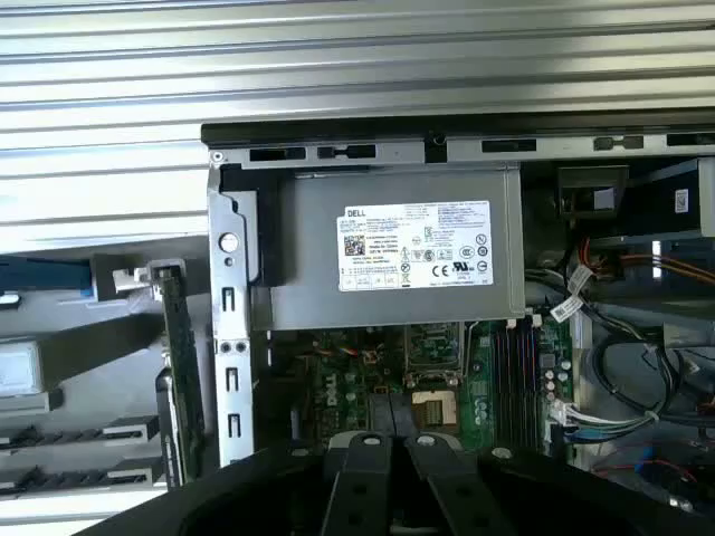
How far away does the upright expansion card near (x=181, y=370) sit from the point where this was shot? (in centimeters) 31.3 cm
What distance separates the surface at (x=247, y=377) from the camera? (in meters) 0.207 m
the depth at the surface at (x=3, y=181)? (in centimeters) 37.5 cm
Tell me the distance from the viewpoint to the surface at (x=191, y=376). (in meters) 0.338 m
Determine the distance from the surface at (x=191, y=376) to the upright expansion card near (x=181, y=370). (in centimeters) 2.8 cm
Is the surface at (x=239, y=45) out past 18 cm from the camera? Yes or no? yes
